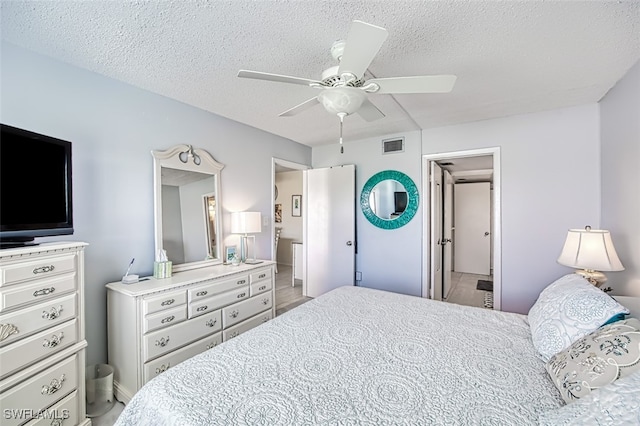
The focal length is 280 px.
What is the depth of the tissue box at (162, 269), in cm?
231.0
